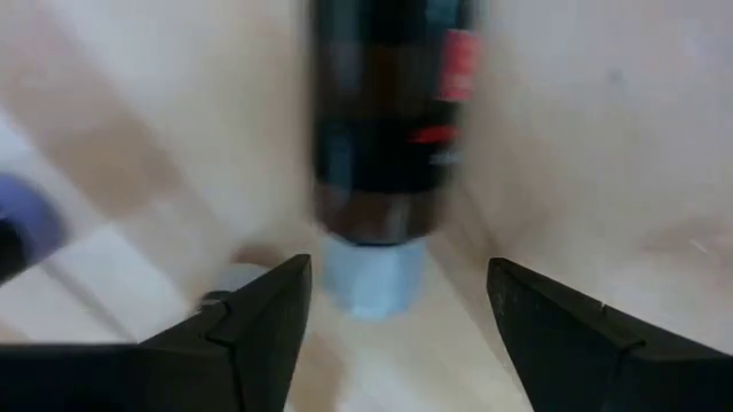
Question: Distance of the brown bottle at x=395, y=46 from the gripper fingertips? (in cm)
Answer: about 6.3 cm

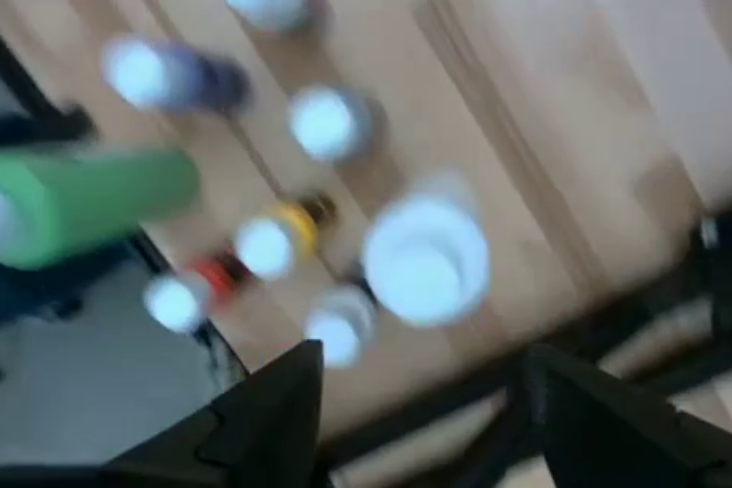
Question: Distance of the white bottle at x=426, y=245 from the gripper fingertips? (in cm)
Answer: about 8.1 cm

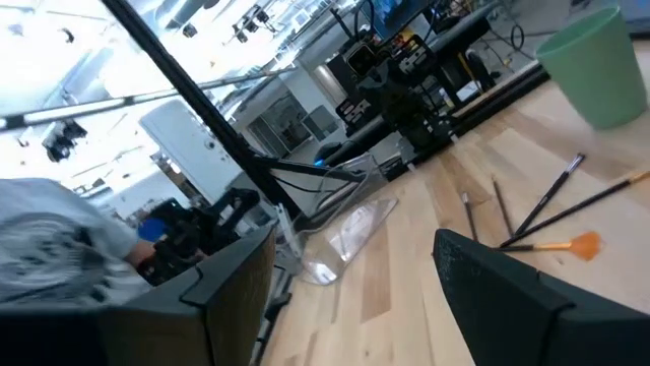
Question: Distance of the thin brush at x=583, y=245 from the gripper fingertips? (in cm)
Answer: about 29.4 cm

